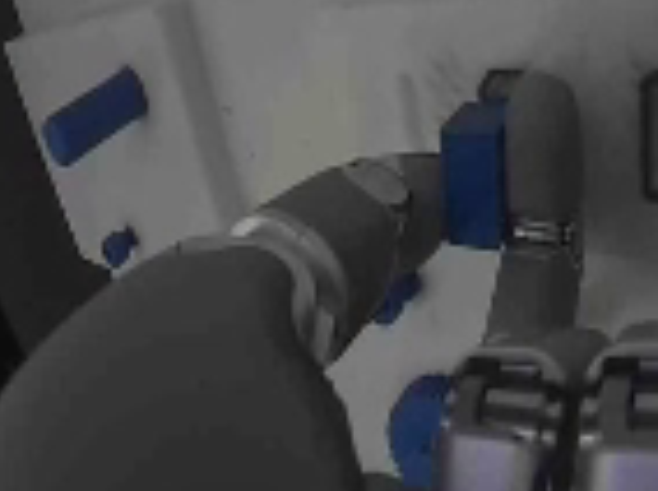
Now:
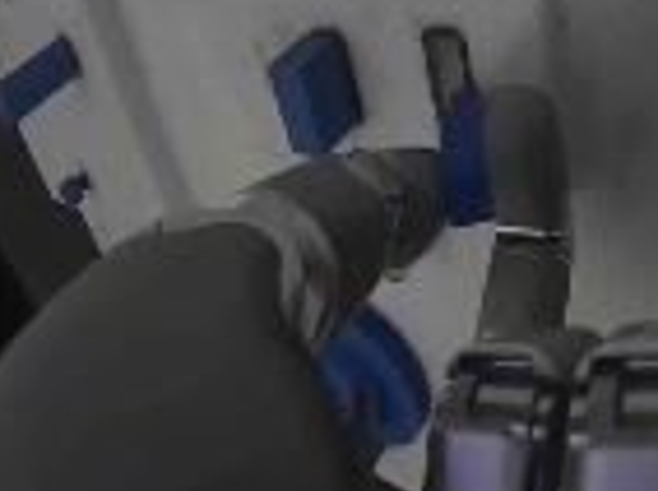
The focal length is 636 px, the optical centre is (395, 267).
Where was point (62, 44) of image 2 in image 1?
[126, 77]
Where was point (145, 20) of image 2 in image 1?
[237, 57]
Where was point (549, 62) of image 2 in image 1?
out of view
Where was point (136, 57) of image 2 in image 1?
[217, 100]
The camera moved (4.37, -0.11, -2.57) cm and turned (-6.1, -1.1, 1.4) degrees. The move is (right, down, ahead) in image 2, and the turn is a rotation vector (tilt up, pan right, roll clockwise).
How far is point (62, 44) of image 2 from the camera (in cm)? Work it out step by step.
Same point in image 1: (126, 77)
Lens distortion: too large to triangulate
Depth ≈ 23.3 cm
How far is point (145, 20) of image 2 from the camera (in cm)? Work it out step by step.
Same point in image 1: (237, 57)
Lens distortion: too large to triangulate
Depth ≈ 22.0 cm
